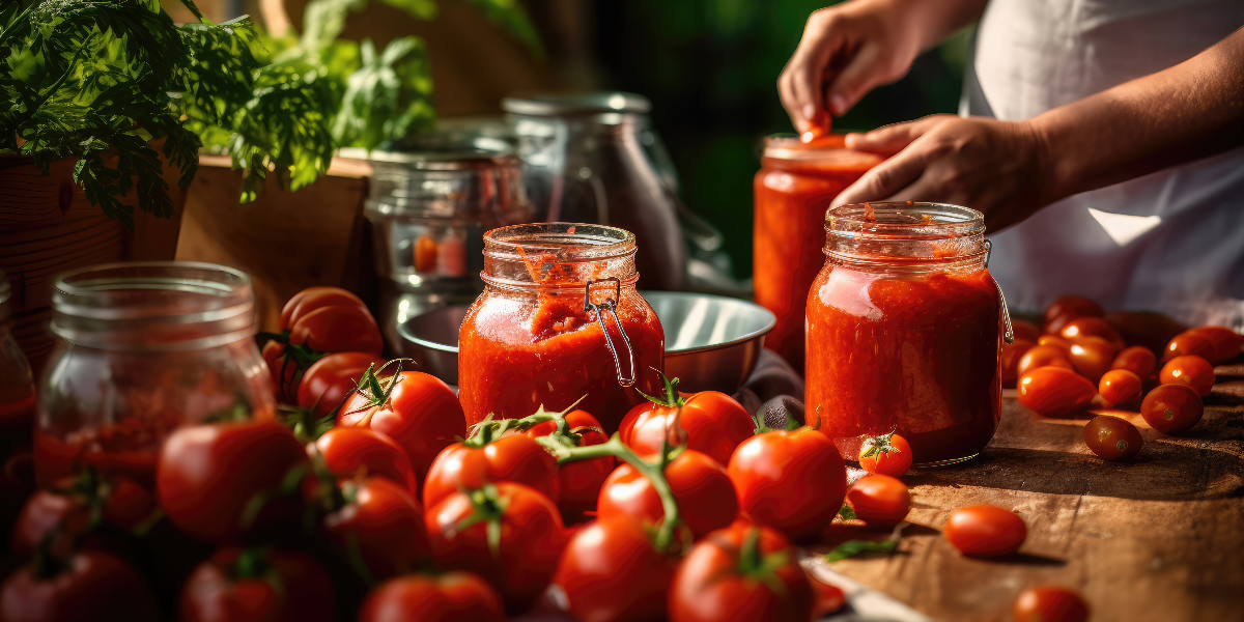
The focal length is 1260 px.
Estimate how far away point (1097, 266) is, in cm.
96.7
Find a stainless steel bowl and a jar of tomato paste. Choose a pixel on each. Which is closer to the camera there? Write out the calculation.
Stainless steel bowl: pixel (684, 321), depth: about 84.6 cm
Jar of tomato paste: pixel (906, 330), depth: about 63.9 cm
Compare the depths: 63.9 < 84.6
Closer to the camera: jar of tomato paste
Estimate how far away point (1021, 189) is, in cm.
77.3
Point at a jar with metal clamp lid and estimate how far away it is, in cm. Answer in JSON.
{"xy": [558, 324], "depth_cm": 64.4}
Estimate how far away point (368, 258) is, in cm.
92.5
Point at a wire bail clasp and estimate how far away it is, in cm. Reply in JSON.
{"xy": [616, 319], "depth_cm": 64.2}
